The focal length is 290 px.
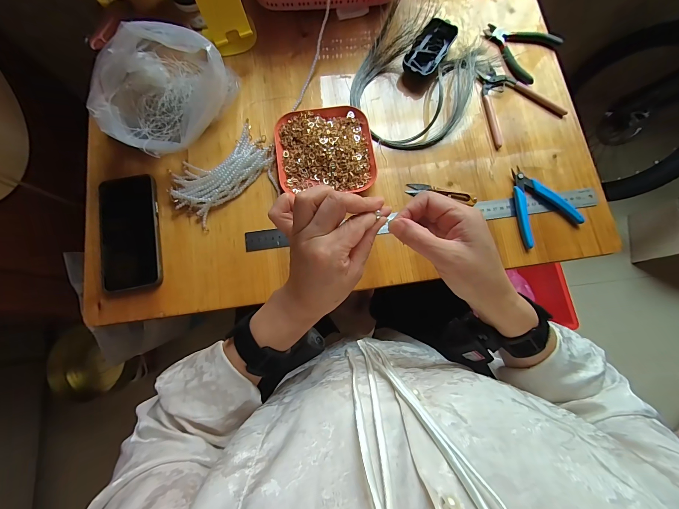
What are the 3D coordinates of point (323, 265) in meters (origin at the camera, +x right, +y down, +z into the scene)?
(-0.013, 0.009, 0.239)

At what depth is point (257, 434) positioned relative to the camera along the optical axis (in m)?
0.225

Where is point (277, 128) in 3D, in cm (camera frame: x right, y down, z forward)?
(-9.4, -19.2, 44.5)

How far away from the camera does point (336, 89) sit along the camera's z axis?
47.9 centimetres

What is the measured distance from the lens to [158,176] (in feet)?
1.448

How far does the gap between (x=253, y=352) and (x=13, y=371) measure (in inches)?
45.14

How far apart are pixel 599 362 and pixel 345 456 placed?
0.959ft

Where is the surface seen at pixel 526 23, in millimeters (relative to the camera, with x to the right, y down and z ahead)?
(329, -408, 517)

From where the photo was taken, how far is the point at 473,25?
0.511m

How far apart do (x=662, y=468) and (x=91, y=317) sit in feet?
1.955

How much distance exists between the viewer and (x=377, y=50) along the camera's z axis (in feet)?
1.544

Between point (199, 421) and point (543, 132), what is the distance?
0.613m

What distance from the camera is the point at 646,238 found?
3.669ft

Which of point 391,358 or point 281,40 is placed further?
point 281,40

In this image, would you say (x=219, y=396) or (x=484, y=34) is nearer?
(x=219, y=396)

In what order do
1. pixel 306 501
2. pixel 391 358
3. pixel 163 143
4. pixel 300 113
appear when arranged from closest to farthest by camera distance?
pixel 306 501, pixel 391 358, pixel 163 143, pixel 300 113

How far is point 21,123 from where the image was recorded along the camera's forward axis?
62.5cm

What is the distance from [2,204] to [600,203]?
1.081 m

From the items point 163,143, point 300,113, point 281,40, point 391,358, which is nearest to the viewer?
point 391,358

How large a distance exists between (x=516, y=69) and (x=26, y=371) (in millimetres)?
1529

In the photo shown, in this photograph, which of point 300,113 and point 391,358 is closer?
point 391,358

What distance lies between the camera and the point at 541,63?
480mm

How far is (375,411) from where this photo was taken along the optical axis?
8.61 inches
